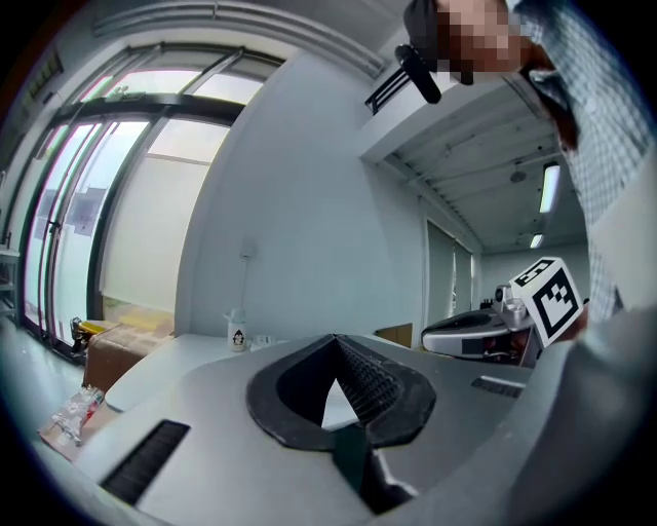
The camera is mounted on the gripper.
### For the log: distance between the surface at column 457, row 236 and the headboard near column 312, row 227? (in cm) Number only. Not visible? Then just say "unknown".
unknown

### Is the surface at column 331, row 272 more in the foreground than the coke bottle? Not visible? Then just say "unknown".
unknown

